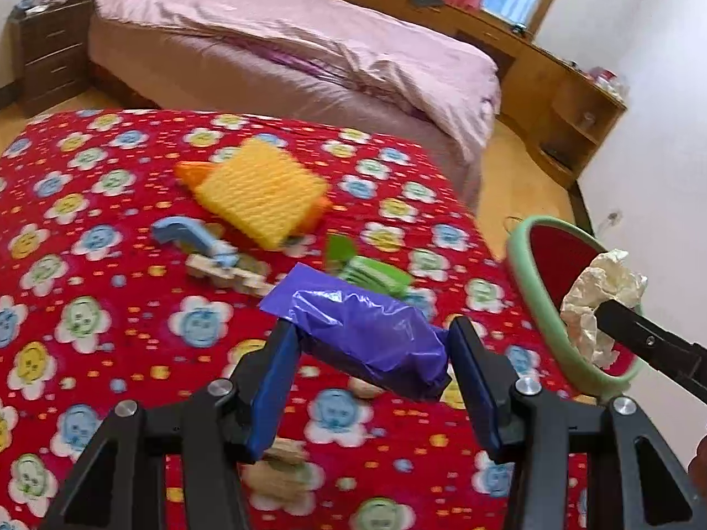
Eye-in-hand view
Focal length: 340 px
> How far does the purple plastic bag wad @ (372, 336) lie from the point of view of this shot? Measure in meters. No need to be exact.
approx. 0.11 m
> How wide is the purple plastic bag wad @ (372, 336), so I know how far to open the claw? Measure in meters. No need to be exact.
approx. 0.03 m
